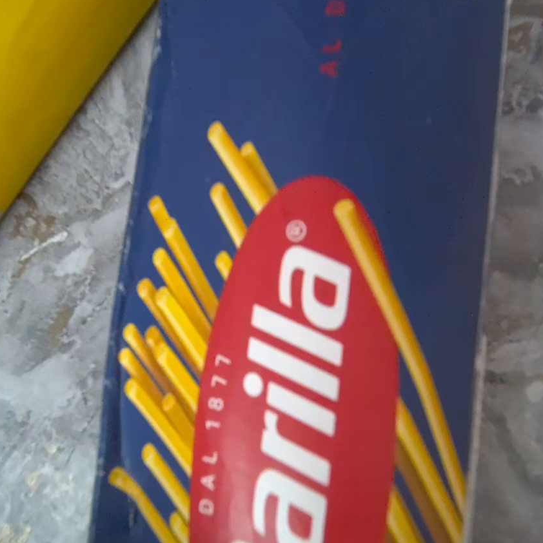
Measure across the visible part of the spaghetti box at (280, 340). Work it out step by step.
True size ~ 6.3 cm
Endpoints: (112, 325), (474, 359)
Size in pixels = sqrt((474 - 112)**2 + (359 - 325)**2) = 364 px
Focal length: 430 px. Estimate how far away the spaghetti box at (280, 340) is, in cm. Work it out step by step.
Depth = focal length * true size / size in pixels = 430 * 6.3 / 364 = 7.4 cm
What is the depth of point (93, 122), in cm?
12.5
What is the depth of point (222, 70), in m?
0.080
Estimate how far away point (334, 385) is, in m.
0.069
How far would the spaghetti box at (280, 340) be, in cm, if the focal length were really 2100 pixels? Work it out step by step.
Depth = focal length * true size / size in pixels = 2100 * 6.3 / 364 = 36.3 cm
